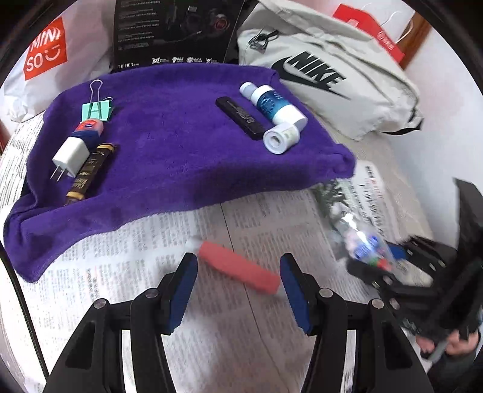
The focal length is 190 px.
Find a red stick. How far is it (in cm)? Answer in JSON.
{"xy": [238, 267], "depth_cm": 12.9}
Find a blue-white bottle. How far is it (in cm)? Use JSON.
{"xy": [272, 103], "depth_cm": 20.0}
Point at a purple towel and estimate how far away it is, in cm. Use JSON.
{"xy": [169, 157], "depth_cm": 16.0}
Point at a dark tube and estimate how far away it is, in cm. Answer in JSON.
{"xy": [91, 172], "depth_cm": 11.8}
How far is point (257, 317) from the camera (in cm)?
12.4
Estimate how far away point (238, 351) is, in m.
0.108
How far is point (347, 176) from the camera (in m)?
0.224
